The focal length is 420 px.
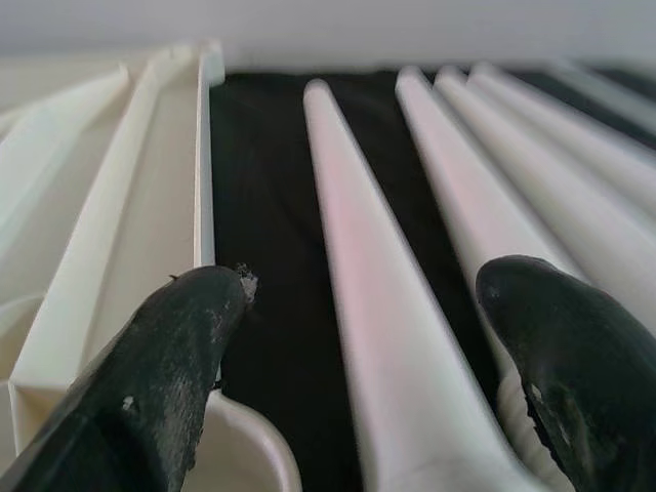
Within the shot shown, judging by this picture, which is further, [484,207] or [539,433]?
[484,207]

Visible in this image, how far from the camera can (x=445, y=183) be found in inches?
9.72

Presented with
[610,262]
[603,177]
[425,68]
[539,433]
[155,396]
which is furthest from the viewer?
[425,68]

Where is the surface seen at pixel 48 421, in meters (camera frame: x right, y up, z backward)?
(-0.038, -0.024, -0.056)

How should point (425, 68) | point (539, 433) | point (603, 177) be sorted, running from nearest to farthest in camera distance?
1. point (539, 433)
2. point (603, 177)
3. point (425, 68)

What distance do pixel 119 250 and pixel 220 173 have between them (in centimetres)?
11.1

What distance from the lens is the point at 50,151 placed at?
295 millimetres

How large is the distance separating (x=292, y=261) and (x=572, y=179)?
0.528 feet

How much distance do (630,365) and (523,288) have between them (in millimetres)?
26

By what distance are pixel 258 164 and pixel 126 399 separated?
26.0 cm

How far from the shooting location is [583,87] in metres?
0.460

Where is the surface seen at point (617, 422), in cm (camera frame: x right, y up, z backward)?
(4.2, -2.6, -6.0)

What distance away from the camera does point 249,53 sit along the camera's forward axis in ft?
1.610

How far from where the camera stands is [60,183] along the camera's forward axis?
0.264 metres

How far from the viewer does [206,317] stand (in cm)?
8.0

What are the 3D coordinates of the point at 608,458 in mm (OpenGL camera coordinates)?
(41, -32, -61)

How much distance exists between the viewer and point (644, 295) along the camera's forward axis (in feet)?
0.504

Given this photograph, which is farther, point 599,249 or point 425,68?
point 425,68

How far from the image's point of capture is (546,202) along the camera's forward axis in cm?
22.2

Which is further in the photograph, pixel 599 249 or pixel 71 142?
pixel 71 142

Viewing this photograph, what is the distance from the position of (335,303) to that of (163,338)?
0.401 ft

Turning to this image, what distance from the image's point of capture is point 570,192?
0.721ft
